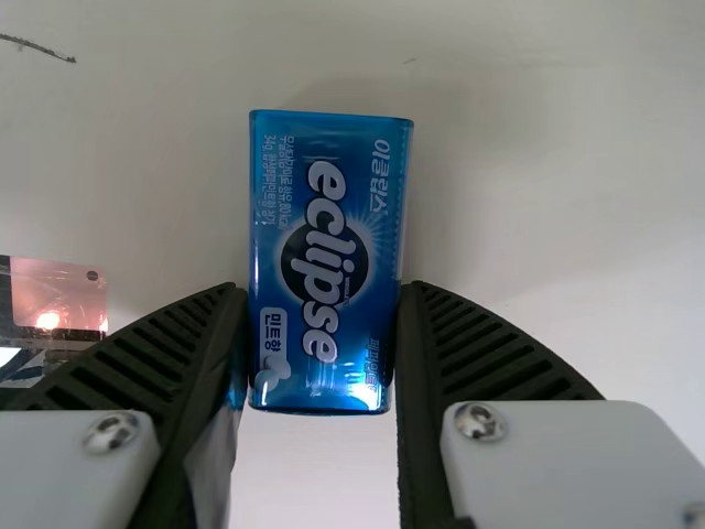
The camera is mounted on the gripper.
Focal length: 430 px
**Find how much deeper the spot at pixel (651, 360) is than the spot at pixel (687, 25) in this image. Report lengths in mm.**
Roughly 27 millimeters.

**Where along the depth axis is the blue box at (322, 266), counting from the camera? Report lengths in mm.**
105 millimeters, roughly.

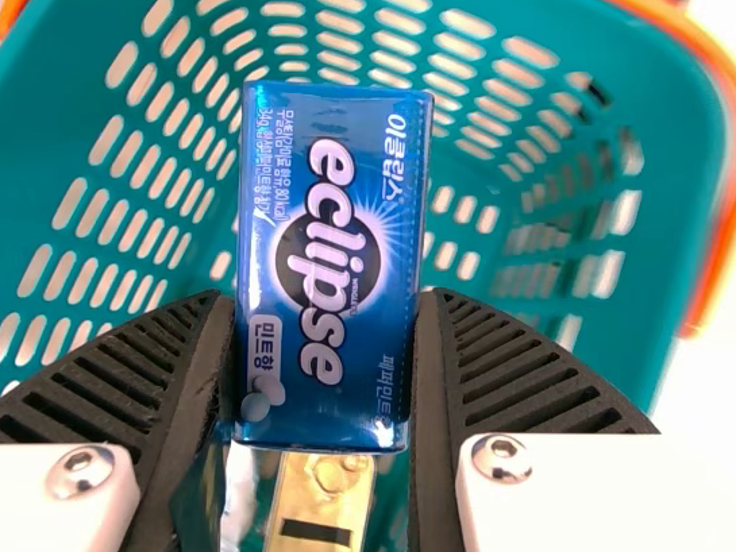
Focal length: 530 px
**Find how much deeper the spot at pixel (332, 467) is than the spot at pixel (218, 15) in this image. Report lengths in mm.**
Roughly 50 millimeters.

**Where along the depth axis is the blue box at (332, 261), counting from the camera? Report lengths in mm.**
109 millimeters, roughly.

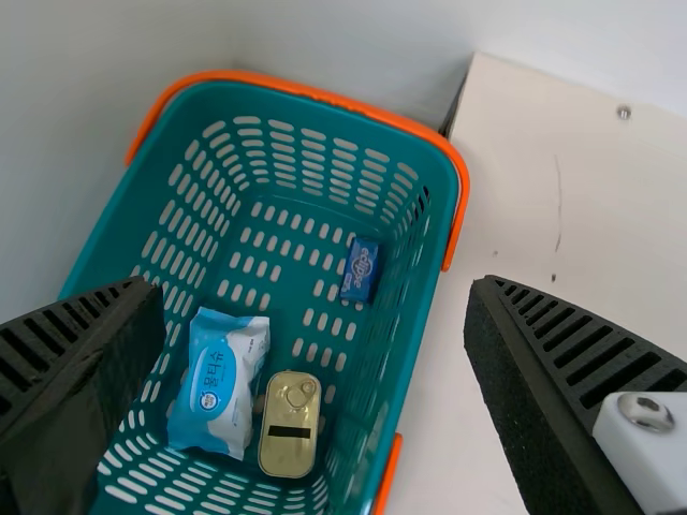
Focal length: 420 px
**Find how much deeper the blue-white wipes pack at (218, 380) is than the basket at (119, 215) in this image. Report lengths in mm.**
Roughly 103 millimeters.

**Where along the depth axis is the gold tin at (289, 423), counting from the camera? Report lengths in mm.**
425 millimeters, roughly.

